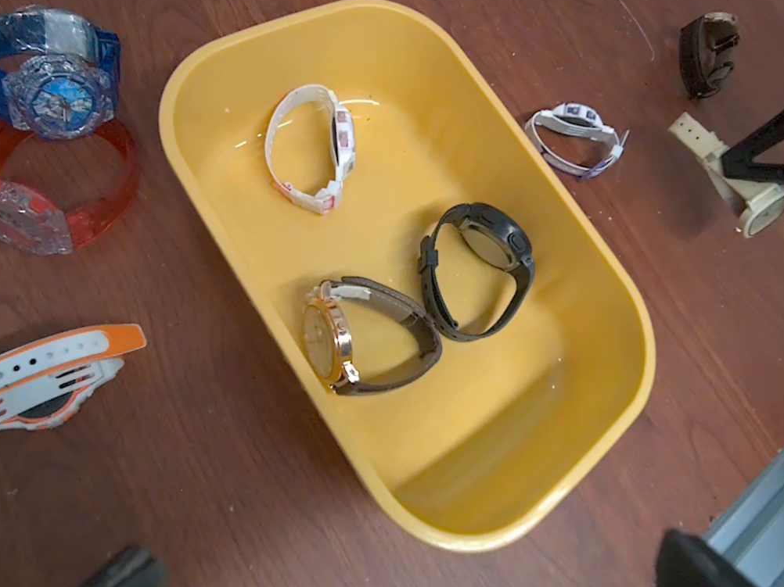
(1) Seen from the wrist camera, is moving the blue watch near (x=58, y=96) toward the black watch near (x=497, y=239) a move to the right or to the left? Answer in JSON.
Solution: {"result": "right"}
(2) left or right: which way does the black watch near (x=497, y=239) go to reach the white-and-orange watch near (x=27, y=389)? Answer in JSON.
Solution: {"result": "left"}
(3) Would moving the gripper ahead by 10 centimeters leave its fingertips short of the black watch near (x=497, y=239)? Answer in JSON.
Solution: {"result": true}
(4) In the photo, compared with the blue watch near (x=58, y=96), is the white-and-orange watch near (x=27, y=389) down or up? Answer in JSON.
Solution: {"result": "down"}
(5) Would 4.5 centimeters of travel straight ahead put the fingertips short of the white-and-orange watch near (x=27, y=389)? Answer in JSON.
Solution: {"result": true}
